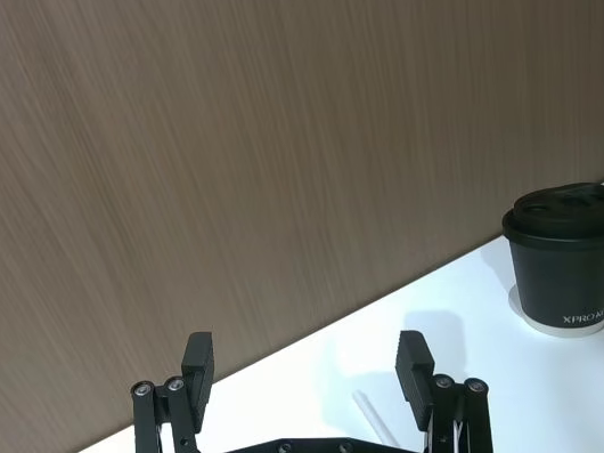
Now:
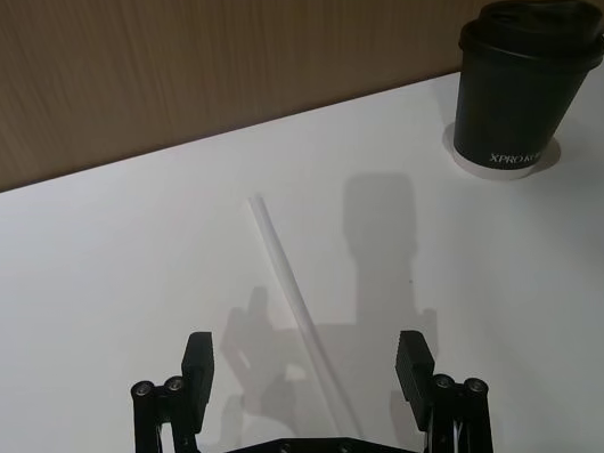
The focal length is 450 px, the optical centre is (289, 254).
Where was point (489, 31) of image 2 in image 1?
[527, 224]
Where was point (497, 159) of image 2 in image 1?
[570, 320]
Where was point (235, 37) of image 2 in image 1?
[311, 257]
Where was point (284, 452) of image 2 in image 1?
on the gripper
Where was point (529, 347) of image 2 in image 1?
out of view
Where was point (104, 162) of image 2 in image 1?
[215, 379]
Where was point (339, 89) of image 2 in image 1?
[402, 274]
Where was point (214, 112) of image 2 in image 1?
[301, 318]
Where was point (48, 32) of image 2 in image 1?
[172, 289]
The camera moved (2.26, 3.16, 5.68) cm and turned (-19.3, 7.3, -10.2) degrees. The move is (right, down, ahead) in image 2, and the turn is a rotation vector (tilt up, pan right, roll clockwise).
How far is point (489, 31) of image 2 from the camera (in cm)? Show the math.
In image 1: (527, 224)
Lens distortion: small
Without the rotation = (527, 224) rotated by (19.3, -7.3, 10.2) degrees = (485, 109)
Parallax in y = 109 - 31 = 78 px
Pixels from centre = 109 - 254 = -145 px
Depth = (focal length * move down - pixels from centre * move ahead) / parallax = (450 * 3.16 - (-145) * 5.68) / 78 = (1422 - (-823.6)) / 78 = 2245.6 / 78 = 28.8 cm
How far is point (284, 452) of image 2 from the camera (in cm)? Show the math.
In image 1: it moves with the camera, so can't triangulate
Depth: about 11.9 cm
